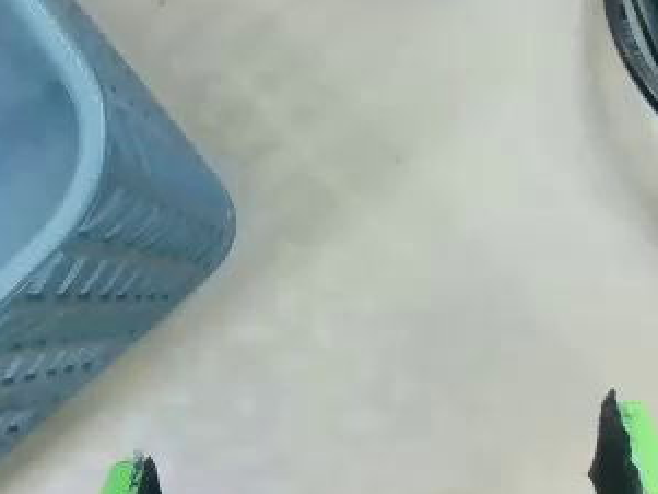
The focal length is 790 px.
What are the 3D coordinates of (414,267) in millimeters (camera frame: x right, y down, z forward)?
(26, 6, 244)

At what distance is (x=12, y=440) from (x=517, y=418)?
0.16 m

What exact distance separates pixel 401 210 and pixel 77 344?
106 millimetres

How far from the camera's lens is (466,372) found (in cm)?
23.9

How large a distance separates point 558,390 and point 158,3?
0.603ft

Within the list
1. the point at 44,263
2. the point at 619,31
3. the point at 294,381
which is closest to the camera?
the point at 44,263

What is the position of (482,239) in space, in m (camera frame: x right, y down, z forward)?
(0.047, -0.002, 0.241)

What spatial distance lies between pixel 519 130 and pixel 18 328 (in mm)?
162

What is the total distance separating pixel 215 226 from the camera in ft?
0.74

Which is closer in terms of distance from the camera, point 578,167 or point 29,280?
point 29,280

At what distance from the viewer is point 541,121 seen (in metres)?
0.24

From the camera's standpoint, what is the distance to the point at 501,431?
0.24 m

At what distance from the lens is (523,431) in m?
0.23

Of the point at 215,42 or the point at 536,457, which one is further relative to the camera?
the point at 215,42

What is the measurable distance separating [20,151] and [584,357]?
0.656 feet

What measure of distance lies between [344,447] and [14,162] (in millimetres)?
149

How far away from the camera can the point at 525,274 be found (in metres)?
0.24

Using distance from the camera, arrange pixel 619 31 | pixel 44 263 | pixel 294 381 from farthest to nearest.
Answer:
pixel 294 381, pixel 619 31, pixel 44 263

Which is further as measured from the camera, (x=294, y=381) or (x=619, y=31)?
(x=294, y=381)

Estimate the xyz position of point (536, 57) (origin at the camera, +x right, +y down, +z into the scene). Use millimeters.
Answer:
(67, -59, 242)

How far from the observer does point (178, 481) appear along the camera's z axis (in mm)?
249

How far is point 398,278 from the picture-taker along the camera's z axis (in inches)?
9.61

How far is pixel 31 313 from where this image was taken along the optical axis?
145 mm
